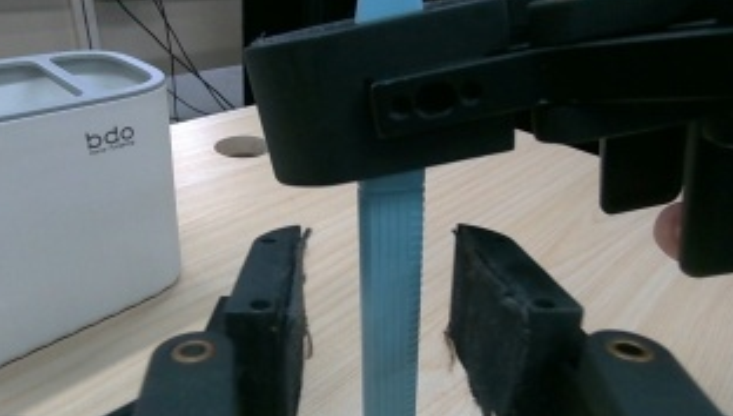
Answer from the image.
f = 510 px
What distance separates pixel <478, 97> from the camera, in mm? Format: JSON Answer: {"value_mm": 68}
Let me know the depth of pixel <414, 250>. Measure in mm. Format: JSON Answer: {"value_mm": 96}
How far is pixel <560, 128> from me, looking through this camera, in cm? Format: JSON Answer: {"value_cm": 6.8}
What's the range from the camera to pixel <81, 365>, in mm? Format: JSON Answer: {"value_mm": 221}
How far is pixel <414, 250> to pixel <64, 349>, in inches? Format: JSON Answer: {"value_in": 8.2}
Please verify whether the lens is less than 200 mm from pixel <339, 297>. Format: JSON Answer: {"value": false}
